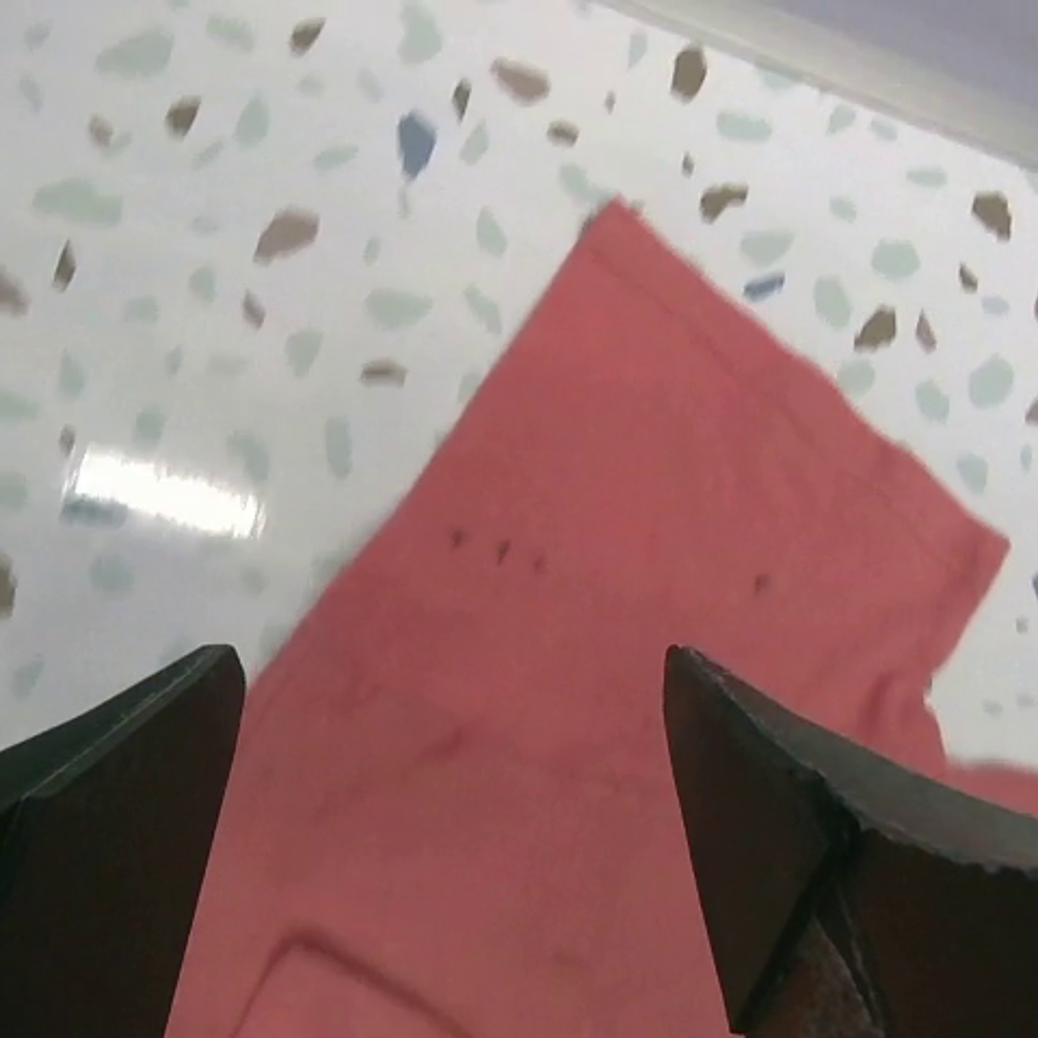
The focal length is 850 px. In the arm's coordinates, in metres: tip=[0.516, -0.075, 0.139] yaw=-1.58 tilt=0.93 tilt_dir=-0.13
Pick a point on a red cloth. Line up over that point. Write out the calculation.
Red cloth: pixel (450, 855)
Going straight down, the gripper lands at: (405, 633)
Error right in the image ≈ 0.015 m
Error up in the image ≈ -0.071 m
Image right, in the arm's axes = (cos(yaw), sin(yaw)) = (cos(-1.58), sin(-1.58)) = (-0.009, -1.000)
Image up, in the arm's axes = (-sin(yaw), cos(yaw)) = (1.000, -0.009)
Move = error right × image right + error up × image up = 0.015 × (-0.009, -1.000) + (-0.071) × (1.000, -0.009) = (-0.071, -0.014) m
New position = tip + move = (0.516, -0.075) + (-0.071, -0.014) = (0.445, -0.089) m
Length of the move = √((-0.071)² + (-0.014)²) = 0.072 m
Lined up before the move (within 0.02 m)? 0.072 ≥ 0.02, so no
